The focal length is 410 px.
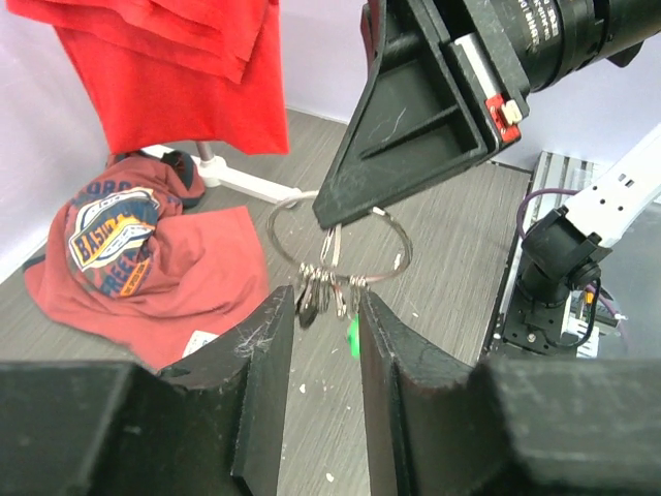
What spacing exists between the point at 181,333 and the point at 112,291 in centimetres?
11.9

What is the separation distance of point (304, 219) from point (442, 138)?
1.656 feet

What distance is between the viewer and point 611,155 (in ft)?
2.34

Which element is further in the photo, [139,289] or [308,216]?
[308,216]

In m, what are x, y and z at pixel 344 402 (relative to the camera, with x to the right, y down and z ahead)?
(0.017, 0.190, 0.502)

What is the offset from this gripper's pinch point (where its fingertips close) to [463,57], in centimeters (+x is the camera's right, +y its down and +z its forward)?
(5.8, -9.8, 1.9)

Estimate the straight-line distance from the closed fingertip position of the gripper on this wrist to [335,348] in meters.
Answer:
0.41

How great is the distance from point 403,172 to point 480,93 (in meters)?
0.04

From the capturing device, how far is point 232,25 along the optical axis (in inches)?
18.59

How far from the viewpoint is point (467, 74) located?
16.8cm

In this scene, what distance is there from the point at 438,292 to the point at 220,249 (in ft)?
1.07

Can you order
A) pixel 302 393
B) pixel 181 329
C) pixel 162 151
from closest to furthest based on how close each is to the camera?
pixel 302 393
pixel 181 329
pixel 162 151

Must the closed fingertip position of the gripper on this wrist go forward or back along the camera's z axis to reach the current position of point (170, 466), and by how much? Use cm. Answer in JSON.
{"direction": "back", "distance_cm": 10.6}

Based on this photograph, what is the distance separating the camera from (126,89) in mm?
561

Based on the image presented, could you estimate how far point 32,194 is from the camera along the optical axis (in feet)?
2.14

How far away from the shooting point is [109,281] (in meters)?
0.56

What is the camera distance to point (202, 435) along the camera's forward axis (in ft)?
0.17

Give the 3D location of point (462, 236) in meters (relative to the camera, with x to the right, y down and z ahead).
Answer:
(0.210, -0.022, 0.648)

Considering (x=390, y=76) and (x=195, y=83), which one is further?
(x=195, y=83)

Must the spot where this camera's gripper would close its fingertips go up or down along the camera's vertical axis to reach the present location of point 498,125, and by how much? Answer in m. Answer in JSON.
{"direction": "up", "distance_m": 0.069}

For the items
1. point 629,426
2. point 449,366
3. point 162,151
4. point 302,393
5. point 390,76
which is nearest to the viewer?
point 629,426

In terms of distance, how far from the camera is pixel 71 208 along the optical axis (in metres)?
0.63

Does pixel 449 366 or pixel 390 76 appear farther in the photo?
pixel 390 76

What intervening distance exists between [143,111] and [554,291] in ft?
2.06

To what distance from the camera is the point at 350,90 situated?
84.0 cm

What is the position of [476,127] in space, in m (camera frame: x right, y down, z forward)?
(0.062, -0.052, 0.172)

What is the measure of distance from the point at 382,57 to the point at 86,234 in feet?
1.87
